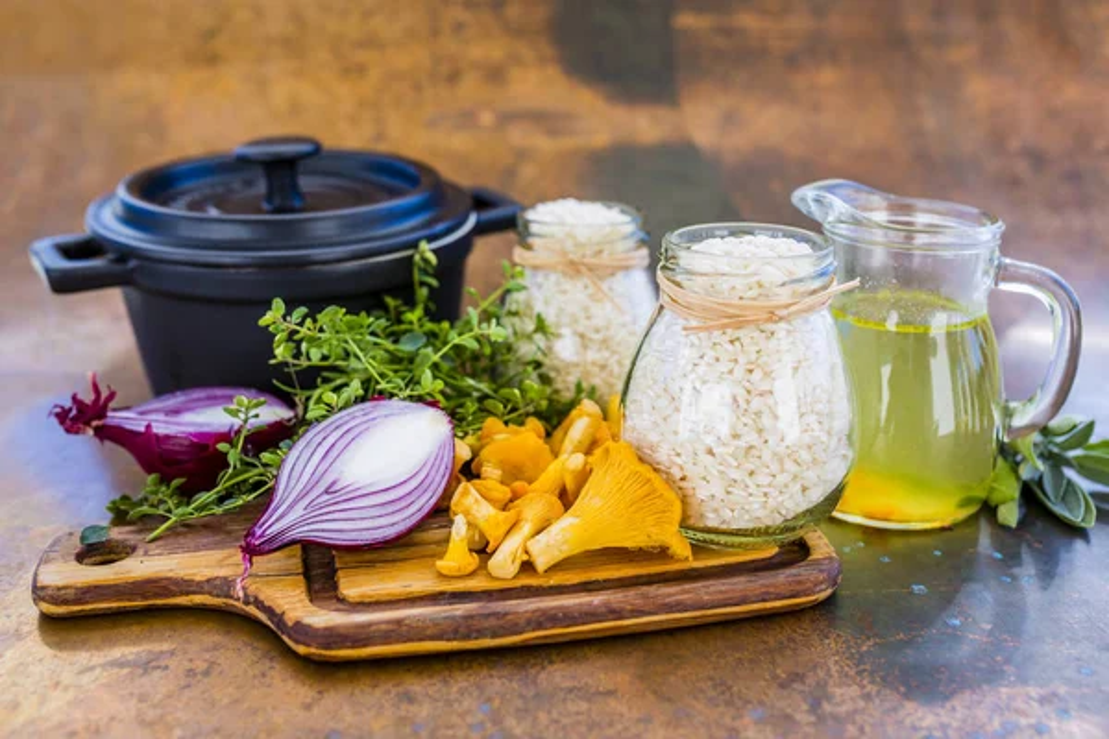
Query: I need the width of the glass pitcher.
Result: The glass pitcher: about 12.1 cm.
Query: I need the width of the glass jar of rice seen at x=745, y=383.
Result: The glass jar of rice seen at x=745, y=383: about 7.4 cm.
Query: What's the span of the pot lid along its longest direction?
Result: 16.0 cm or so.
